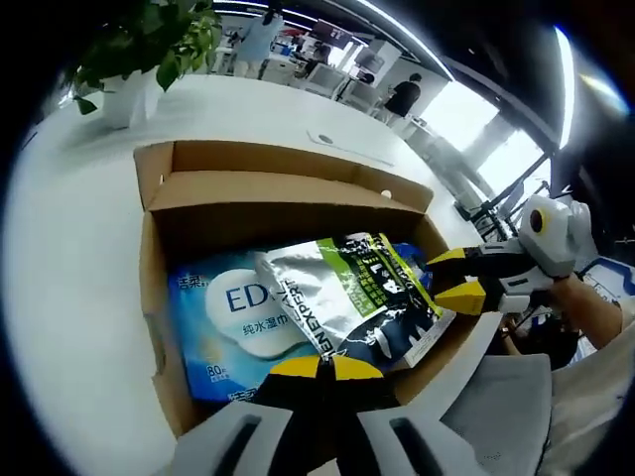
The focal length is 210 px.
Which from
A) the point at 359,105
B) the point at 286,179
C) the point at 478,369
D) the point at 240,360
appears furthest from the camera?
the point at 359,105

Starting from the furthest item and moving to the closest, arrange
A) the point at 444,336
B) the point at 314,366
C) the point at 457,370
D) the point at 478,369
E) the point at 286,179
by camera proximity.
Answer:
the point at 478,369 → the point at 457,370 → the point at 286,179 → the point at 444,336 → the point at 314,366

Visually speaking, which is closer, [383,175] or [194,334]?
[194,334]

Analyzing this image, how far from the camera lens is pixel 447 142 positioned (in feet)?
10.910

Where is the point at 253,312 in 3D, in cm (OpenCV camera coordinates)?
(-5.2, 3.8, 13.8)

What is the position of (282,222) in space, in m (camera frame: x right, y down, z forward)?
(-0.035, -0.028, 0.156)

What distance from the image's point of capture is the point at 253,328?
0.433 feet

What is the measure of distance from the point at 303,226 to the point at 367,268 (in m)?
0.065

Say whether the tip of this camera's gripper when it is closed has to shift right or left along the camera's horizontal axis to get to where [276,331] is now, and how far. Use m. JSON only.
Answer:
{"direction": "left", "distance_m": 0.033}

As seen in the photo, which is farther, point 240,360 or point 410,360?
point 410,360

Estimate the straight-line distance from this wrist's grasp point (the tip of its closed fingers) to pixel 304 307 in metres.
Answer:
0.024

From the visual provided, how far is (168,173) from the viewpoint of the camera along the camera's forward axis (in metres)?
0.162

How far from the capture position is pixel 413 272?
0.209 meters

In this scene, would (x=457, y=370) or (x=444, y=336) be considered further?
(x=457, y=370)

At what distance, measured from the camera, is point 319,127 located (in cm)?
50.5

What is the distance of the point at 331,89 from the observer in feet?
6.347

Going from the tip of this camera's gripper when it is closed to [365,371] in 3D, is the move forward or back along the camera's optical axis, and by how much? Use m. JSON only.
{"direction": "back", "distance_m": 0.038}

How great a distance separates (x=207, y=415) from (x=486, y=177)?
4830 millimetres

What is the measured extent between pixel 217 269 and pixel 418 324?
175 millimetres

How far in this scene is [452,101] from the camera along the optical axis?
3156 mm

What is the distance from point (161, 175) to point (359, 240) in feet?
0.648

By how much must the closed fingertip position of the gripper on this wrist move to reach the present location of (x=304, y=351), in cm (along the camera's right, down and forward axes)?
(-1.4, 1.5, 1.4)

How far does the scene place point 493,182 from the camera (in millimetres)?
3025

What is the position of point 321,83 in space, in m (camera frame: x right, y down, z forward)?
(-0.066, -2.062, 1.818)

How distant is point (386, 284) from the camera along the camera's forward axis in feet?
0.580

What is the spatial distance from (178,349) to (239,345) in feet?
0.141

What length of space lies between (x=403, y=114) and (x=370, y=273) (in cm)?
348.5
